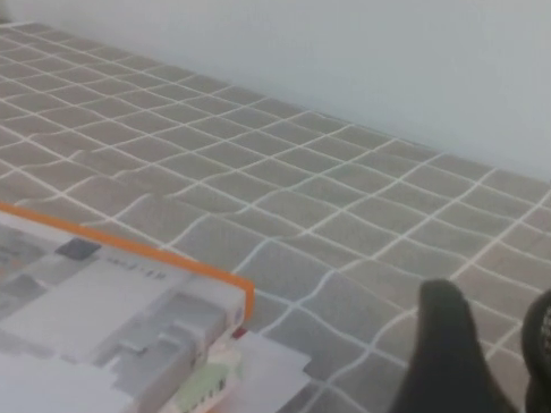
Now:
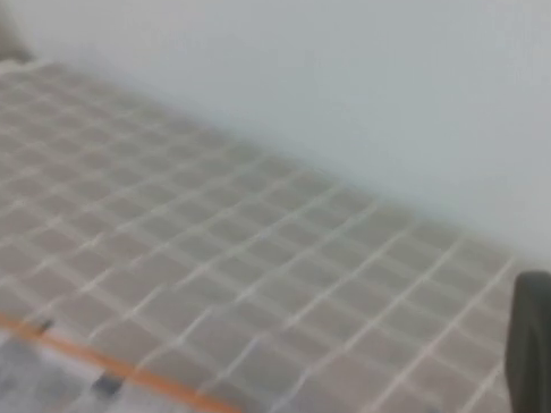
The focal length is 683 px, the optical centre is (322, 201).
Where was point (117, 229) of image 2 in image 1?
[99, 148]
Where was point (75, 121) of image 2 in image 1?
[57, 66]
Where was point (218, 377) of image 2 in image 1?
hidden
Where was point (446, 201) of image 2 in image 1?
[475, 131]
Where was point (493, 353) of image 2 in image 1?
[549, 266]
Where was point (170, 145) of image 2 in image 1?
[162, 88]
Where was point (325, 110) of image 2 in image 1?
[338, 37]
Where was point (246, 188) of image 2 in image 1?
[248, 123]
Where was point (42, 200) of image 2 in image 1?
[14, 121]
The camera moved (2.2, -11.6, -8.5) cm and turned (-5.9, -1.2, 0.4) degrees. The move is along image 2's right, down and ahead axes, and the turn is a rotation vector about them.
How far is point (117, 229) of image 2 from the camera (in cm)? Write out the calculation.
Match in image 1: (99, 148)
Lens distortion: small
Corrected for the turn = (99, 148) rotated by (5.9, 1.2, -0.4) degrees = (111, 79)
Shift in y = 79 - 229 = -150 px
Pixels from centre = 79 - 201 = -122 px
Depth = (focal length × move down - pixels from centre × move ahead) / shift = (683 × (-11.6) - (-122) × (-8.5)) / (-150) = (-7922.8 - 1037) / (-150) = -8959.8 / (-150) = 59.7 cm
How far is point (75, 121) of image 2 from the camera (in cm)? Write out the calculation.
Match in image 1: (57, 66)
Lens distortion: small
Corrected for the turn = (57, 66) rotated by (5.9, 1.2, -0.4) degrees = (66, -6)
Shift in y = -6 - 121 = -127 px
Pixels from centre = -6 - 201 = -207 px
Depth = (focal length × move down - pixels from centre × move ahead) / shift = (683 × (-11.6) - (-207) × (-8.5)) / (-127) = (-7922.8 - 1759.5) / (-127) = -9682.3 / (-127) = 76.2 cm
